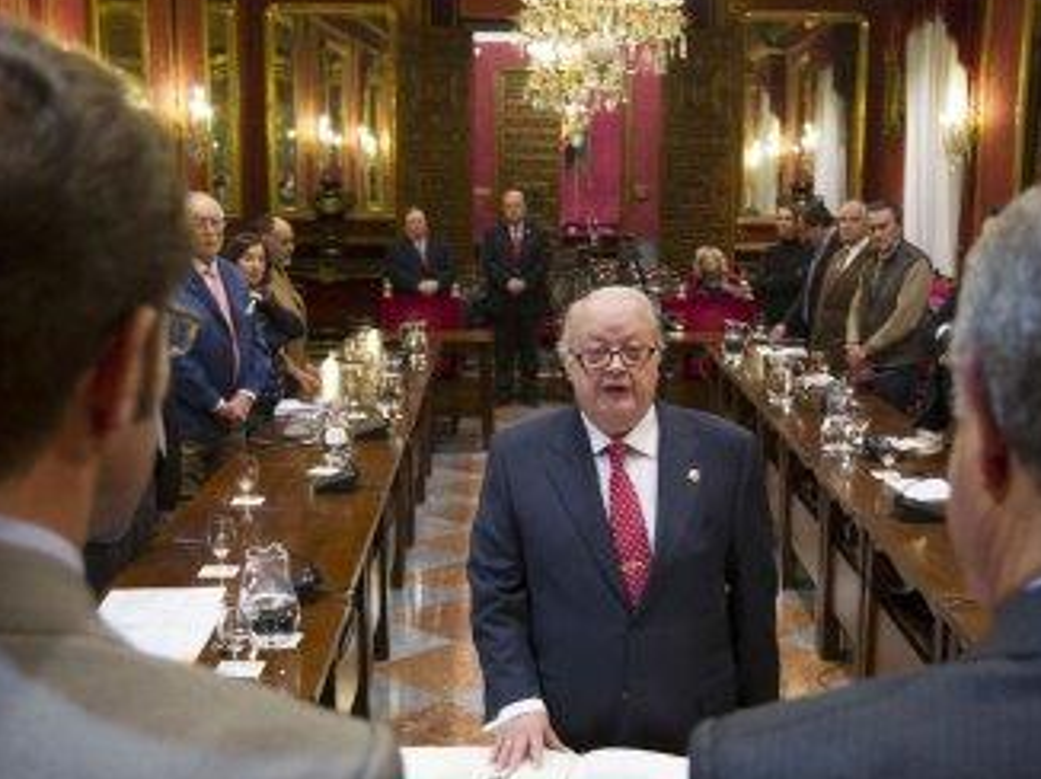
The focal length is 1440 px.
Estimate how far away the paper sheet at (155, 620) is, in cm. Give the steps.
Edge pixels: (100, 614), (225, 614)
Physical span ≈ 25.7 cm
Span in pixels = 225 - 100 = 125 px
Depth = focal length × physical span / span in pixels = 1440 × 25.7 / 125 = 296.1 cm
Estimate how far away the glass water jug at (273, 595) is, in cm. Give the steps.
Edge pixels: (258, 545), (278, 649)
Physical span ≈ 21.1 cm
Span in pixels = √((278 - 258)² + (649 - 545)²) = 106 px
Depth = focal length × physical span / span in pixels = 1440 × 21.1 / 106 = 286.6 cm
